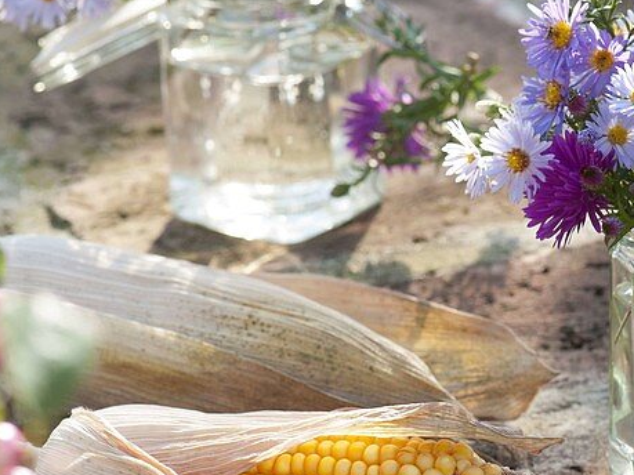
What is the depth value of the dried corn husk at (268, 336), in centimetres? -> 97.6 centimetres
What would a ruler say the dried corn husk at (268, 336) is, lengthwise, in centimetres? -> 19.5 centimetres
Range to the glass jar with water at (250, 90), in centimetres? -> 111.6 centimetres
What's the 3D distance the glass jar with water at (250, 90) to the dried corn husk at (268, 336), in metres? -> 0.172 metres
